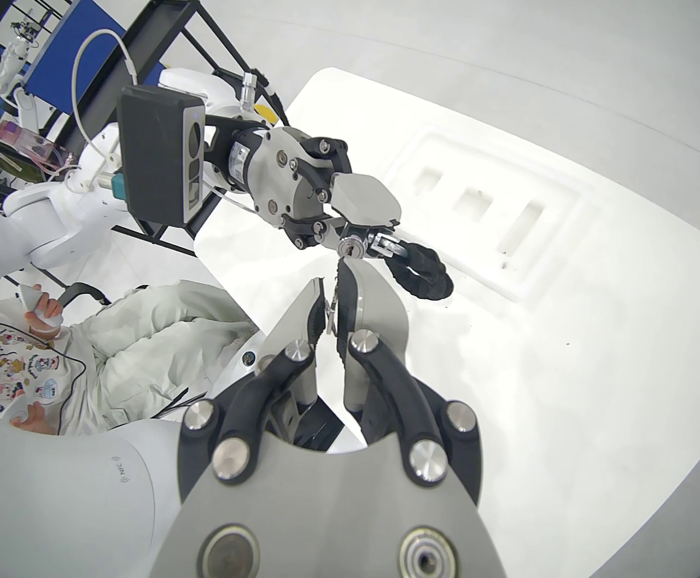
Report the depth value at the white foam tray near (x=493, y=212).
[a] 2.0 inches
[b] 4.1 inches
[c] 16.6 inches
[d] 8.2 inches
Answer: c
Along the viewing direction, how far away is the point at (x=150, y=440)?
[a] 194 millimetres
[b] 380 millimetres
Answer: b
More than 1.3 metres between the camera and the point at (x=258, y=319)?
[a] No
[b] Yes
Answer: a
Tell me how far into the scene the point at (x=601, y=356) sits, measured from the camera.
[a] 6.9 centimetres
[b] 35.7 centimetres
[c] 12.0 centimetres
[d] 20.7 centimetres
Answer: b
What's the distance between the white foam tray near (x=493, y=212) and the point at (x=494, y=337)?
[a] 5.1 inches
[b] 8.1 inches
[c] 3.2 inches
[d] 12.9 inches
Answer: b
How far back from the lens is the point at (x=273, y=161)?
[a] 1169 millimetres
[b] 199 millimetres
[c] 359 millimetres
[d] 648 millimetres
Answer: b
